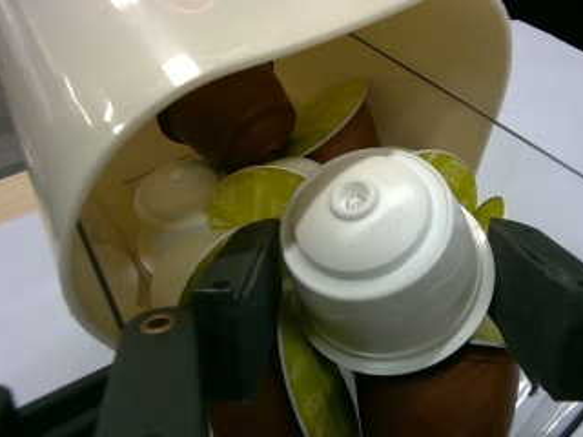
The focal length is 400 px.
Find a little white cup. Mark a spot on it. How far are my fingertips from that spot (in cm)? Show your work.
Where the fingertips would meet: at (385, 245), depth ≈ 11.4 cm
Little white cup: at (387, 250), depth ≈ 7.4 cm
Forward = object depth - fingertip depth = 7.4 - 11.4 = -4.0 cm
Right of the fingertips ≈ -0.3 cm
Down from the fingertips ≈ -0.2 cm
Distance = sqrt(forward^2 + right^2 + down^2) = sqrt((-4.0)^2 + (-0.3)^2 + (-0.2)^2) = 4.0 cm
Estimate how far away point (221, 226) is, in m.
0.110
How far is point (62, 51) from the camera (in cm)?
8.0
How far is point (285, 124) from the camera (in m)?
0.140
